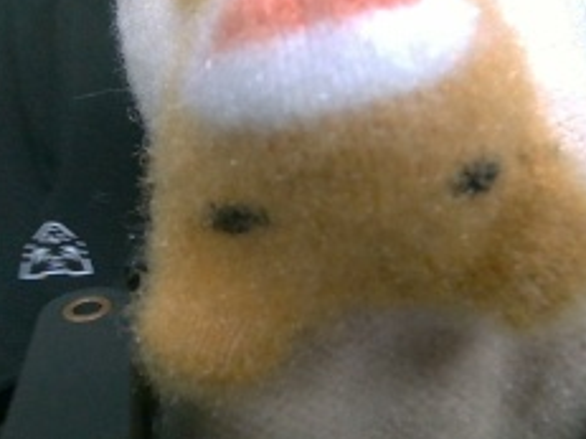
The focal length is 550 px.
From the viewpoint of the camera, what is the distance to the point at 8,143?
0.425ft

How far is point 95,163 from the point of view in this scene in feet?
0.43

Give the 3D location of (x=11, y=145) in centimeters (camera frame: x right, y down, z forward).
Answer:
(-6.6, -1.7, 13.0)

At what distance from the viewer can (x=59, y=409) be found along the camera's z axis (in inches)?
2.44

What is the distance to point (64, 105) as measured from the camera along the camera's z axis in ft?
0.43

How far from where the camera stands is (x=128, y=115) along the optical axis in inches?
5.20

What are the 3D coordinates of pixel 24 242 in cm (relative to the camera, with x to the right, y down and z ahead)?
(-6.1, 0.5, 12.6)

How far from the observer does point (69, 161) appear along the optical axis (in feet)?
0.42

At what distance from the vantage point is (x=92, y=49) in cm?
13.5

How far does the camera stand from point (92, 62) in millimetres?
134

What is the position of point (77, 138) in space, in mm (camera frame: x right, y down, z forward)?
(-51, -19, 130)

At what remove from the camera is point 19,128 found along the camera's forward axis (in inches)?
5.15
